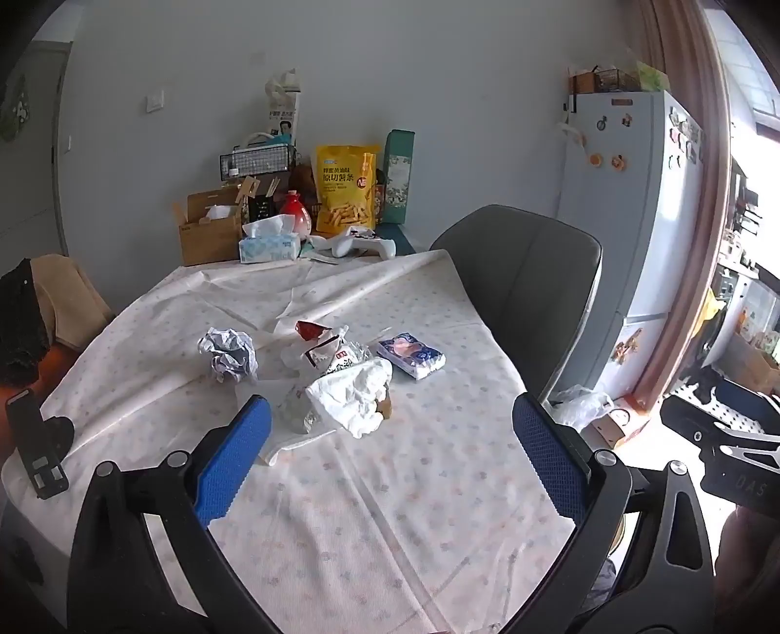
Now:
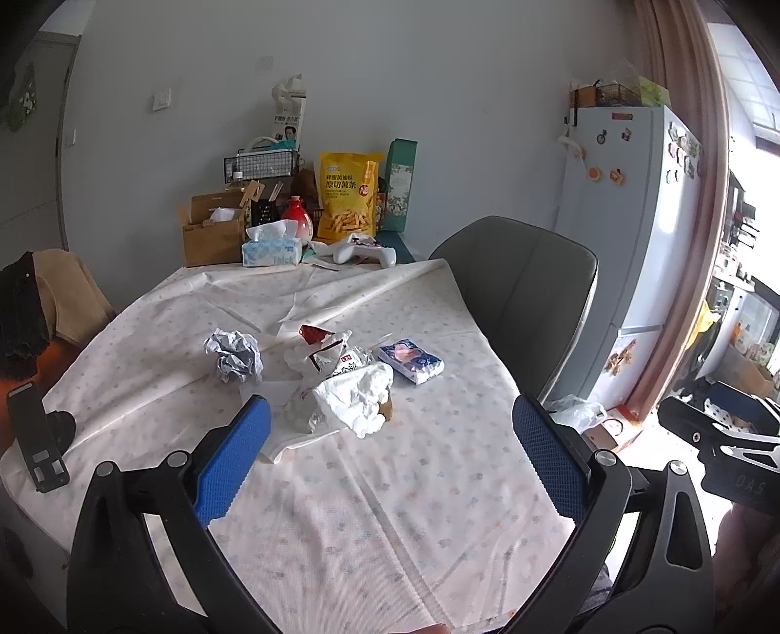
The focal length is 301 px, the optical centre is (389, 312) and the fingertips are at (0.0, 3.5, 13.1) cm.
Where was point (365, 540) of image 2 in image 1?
[364, 545]
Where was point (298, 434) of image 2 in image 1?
[294, 435]
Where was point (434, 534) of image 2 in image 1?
[435, 537]
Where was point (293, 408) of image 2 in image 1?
[288, 407]
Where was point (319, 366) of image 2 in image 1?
[315, 363]
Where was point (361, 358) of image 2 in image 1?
[357, 354]
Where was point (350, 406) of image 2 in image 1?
[346, 405]
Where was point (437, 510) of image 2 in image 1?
[439, 512]
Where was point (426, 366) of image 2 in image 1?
[427, 360]
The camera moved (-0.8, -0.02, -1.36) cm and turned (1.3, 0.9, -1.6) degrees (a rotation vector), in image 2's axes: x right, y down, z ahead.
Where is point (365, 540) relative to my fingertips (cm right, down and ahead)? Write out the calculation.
Same point in image 1: (364, 545)
Lens distortion: too large to triangulate
Depth ≈ 18.4 cm
Right of the camera ≈ -1.9 cm
Down from the camera ≈ 17.8 cm
From the fingertips = (right, down, depth) - fingertips = (-1.9, 17.8, 18.4) - (0.0, 3.5, 13.1) = (-1.9, 14.3, 5.3) cm
If I closed now, would that point be between the fingertips? no
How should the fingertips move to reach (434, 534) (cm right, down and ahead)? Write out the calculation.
Same point in image 1: (435, 537)
Lens distortion: too large to triangulate
Depth ≈ 19.2 cm
Right of the camera ≈ 3.6 cm
Down from the camera ≈ 17.9 cm
From the fingertips = (right, down, depth) - fingertips = (3.6, 17.9, 19.2) - (0.0, 3.5, 13.1) = (3.6, 14.4, 6.1) cm
If I closed now, would that point be between the fingertips? no
